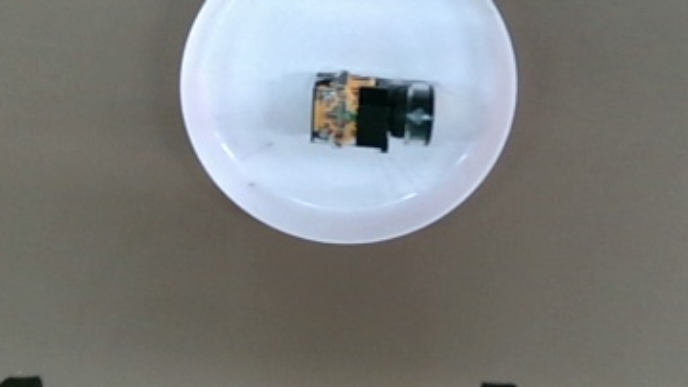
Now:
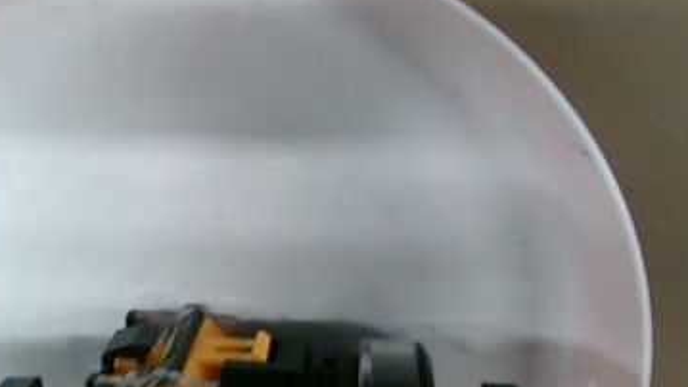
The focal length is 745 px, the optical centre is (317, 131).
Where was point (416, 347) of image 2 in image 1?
[429, 86]
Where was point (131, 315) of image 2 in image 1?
[318, 73]
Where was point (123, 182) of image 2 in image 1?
[319, 21]
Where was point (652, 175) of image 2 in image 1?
[524, 24]
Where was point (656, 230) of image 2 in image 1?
[526, 47]
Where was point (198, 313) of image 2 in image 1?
[345, 73]
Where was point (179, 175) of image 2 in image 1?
[341, 19]
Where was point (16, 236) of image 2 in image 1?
[276, 42]
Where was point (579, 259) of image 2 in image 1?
[492, 54]
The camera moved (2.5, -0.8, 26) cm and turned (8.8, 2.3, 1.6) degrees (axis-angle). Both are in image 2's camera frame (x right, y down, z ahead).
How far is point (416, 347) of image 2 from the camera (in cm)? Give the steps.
Same point in image 1: (429, 86)
Lens distortion: small
Corrected for the turn = (429, 86) rotated by (-8.8, -2.3, -1.6) degrees = (399, 198)
Disparity in y = 198 - 347 = -149 px
Pixels from centre = 198 - 131 = 67 px
Depth = (focal length · move down - pixels from centre · move ahead) / disparity = (745 · (-0.8) - 67 · 26) / (-149) = (-596 - 1742) / (-149) = -2338 / (-149) = 15.7 cm
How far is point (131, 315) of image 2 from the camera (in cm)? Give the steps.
Same point in image 1: (318, 73)
Lens distortion: small
Corrected for the turn = (318, 73) rotated by (-8.8, -2.3, -1.6) degrees = (288, 188)
Disparity in x = 288 - 131 = 157 px
Pixels from centre = 288 - 317 = -29 px
Depth = (focal length · move right - pixels from centre · move ahead) / disparity = (745 · 2.5 - (-29) · 26) / 157 = (1862.5 - (-754)) / 157 = 2616.5 / 157 = 16.7 cm
